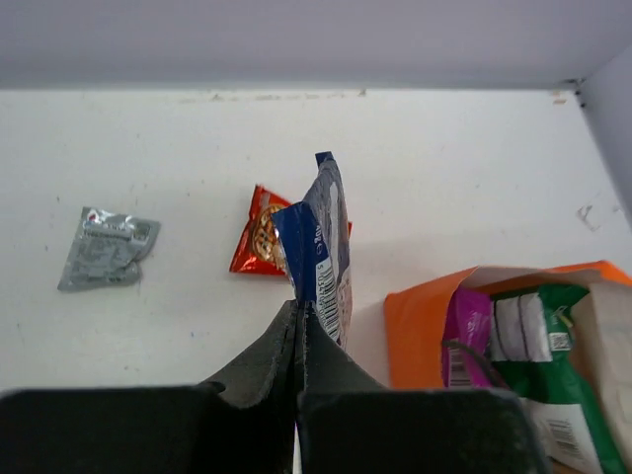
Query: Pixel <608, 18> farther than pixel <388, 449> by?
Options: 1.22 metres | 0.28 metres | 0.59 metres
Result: 0.59 metres
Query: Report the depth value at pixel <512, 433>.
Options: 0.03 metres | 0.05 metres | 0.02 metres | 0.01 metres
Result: 0.03 metres
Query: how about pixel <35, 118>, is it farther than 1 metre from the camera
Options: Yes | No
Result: No
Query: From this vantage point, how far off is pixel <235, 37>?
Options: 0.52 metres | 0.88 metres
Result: 0.52 metres
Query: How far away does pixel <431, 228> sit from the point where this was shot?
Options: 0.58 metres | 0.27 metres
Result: 0.58 metres
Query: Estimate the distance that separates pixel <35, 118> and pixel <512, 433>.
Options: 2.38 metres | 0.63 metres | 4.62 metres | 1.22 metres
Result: 0.63 metres
